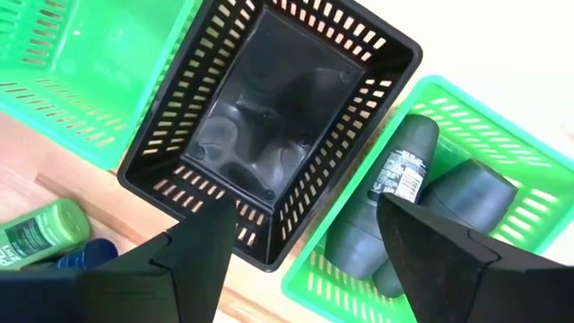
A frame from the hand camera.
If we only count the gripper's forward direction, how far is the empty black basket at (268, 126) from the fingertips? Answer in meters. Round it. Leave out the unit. 0.11
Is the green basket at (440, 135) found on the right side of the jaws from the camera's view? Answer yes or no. Yes
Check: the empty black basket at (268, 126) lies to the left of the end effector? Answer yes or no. Yes
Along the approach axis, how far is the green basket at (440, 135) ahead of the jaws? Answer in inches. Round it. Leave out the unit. 4
